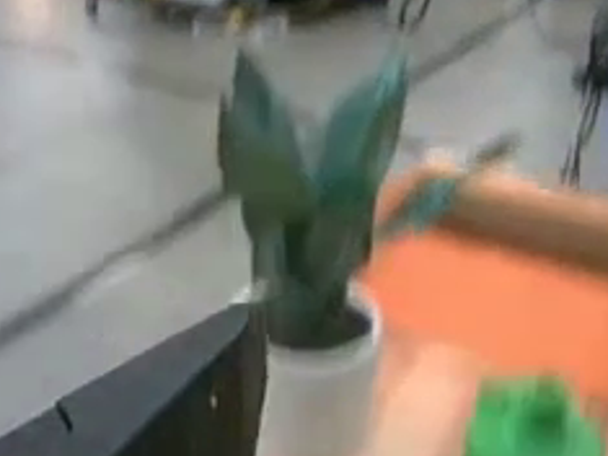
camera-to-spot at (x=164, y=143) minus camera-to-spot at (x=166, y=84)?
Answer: -0.59 meters
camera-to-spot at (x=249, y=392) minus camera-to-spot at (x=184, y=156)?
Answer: -2.96 meters
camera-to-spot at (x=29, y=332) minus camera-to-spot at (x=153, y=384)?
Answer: 2.01 meters
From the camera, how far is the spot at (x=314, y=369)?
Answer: 0.48 meters
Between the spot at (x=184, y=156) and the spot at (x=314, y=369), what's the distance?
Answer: 2.64 meters
